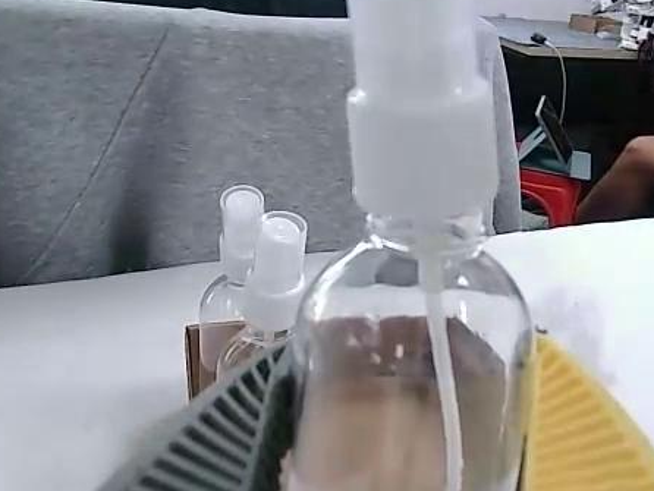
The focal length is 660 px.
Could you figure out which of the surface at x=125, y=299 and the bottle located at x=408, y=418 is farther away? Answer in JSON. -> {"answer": "surface at x=125, y=299"}
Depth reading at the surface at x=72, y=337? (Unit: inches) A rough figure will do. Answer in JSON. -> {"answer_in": 18}
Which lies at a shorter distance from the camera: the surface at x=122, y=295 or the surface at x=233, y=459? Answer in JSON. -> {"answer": "surface at x=233, y=459"}
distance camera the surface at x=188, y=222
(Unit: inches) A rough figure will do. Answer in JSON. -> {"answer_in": 21}
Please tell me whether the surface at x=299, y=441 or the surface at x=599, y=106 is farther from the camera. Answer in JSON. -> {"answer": "surface at x=599, y=106"}
